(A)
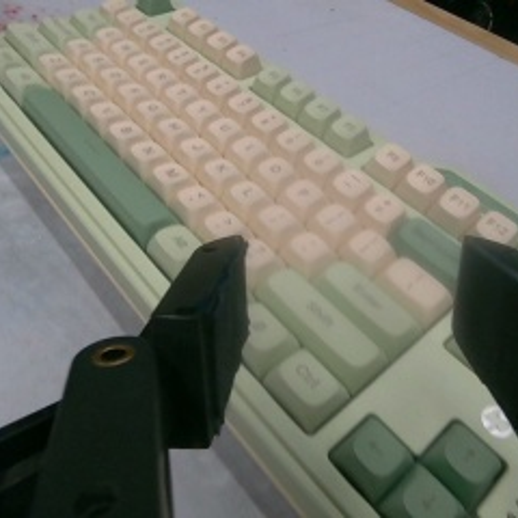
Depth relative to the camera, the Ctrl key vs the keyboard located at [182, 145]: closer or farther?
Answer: closer
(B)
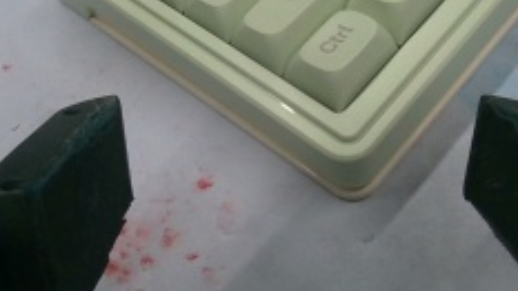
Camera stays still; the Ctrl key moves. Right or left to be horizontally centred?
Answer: left
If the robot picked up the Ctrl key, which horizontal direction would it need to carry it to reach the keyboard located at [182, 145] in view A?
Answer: left
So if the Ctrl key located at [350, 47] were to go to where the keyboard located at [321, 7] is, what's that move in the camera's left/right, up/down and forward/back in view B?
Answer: 0.6 cm left, 1.2 cm up and 0.9 cm forward
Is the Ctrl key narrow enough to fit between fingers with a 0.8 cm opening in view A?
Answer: nope
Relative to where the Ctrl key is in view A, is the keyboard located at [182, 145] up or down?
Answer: up
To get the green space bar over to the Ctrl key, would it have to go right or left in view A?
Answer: right
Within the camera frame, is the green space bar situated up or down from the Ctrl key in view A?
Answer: up
